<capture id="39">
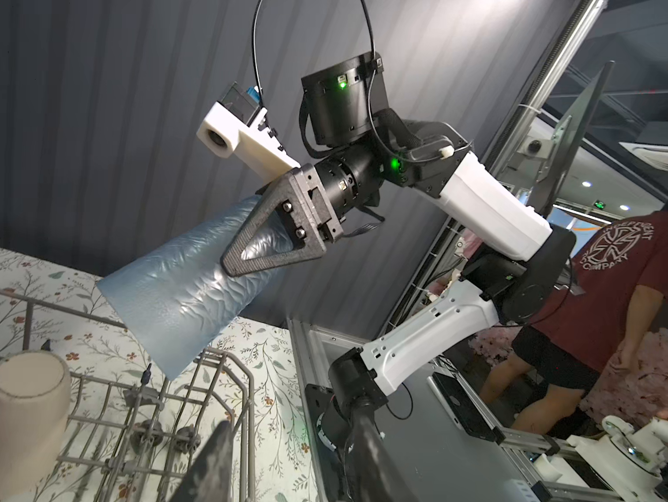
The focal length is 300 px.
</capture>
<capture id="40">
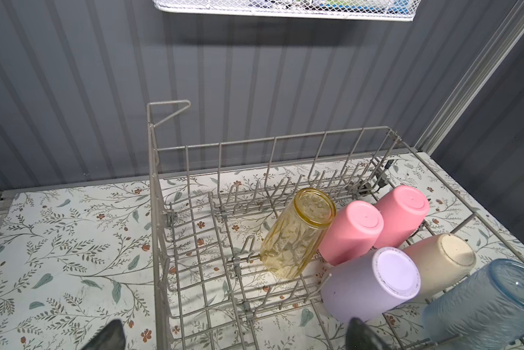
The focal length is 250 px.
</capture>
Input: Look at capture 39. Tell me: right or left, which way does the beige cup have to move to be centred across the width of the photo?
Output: Right.
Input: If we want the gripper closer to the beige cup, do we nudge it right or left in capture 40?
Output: Right.
